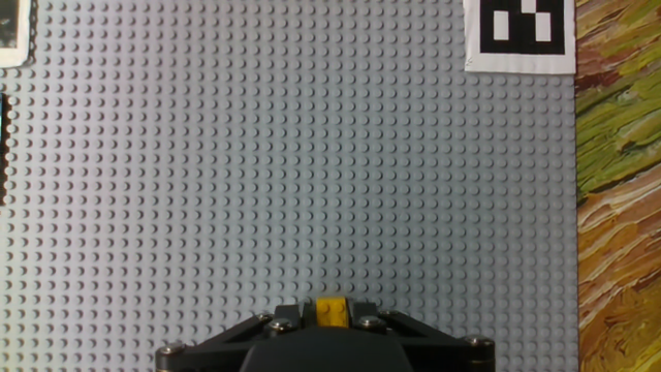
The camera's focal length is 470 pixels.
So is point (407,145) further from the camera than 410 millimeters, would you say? nope
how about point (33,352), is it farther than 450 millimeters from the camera nope
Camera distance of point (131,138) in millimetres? 267
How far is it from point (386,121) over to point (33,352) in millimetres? 237
